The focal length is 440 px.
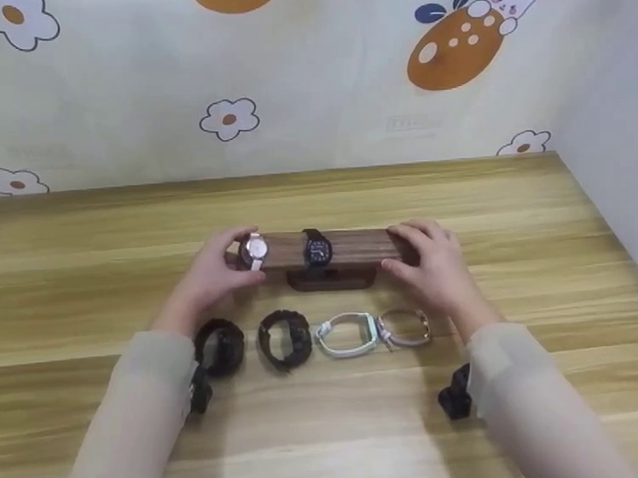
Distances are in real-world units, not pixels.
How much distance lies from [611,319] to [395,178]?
0.357 meters

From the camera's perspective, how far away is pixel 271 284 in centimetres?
64.6

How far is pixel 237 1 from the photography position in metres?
0.470

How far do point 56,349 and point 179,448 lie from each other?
8.25 inches

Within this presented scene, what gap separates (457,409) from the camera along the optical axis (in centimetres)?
49.5

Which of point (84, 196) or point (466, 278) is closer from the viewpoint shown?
point (466, 278)

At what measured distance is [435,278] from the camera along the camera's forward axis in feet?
1.761

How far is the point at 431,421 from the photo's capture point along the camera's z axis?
21.84 inches

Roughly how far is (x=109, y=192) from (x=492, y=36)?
63.3cm

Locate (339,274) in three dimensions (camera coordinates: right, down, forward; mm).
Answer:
(29, 50, 650)

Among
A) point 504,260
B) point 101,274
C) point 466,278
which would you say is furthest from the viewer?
point 504,260

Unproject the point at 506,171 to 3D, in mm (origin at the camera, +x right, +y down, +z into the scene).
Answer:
(326, -119, 804)

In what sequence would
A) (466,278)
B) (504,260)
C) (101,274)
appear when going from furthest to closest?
(504,260)
(101,274)
(466,278)

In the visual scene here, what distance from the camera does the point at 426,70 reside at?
0.636m

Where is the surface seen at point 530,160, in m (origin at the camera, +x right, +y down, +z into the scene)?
(0.372, -0.140, 0.820)

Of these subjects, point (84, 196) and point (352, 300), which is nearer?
point (352, 300)

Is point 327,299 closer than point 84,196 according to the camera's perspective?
Yes

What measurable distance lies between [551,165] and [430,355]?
1.432 ft

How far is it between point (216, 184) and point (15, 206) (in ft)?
1.117

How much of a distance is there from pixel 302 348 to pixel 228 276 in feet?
0.418

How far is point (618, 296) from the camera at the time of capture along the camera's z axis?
661mm

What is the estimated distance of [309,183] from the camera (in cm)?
75.2

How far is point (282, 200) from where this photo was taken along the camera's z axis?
733 millimetres
